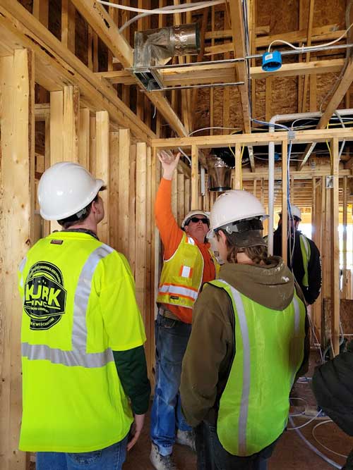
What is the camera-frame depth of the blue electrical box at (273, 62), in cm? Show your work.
Edge pixels: (271, 51), (271, 72)
Real span across the view ~ 11.3 cm
Span in the image = 72 - 51 = 21 px
Focal length ~ 340 px
Distance from the camera = focal length * real span / span in the image = 340 * 11.3 / 21 = 183.0 cm
